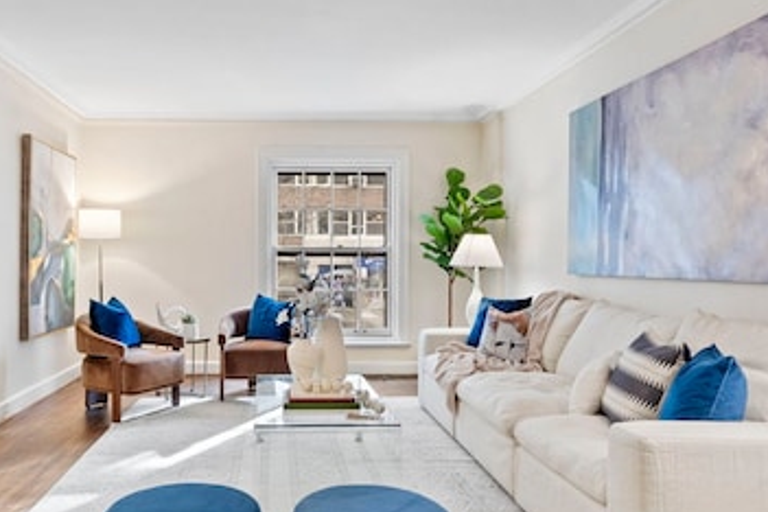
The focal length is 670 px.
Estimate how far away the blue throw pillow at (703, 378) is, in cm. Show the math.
Edge pixels: (660, 403), (748, 403)
Actual size ≈ 30.4 cm
Size in the image = 748 - 660 = 88 px
Depth = focal length * actual size / size in the image = 670 * 30.4 / 88 = 231.5 cm
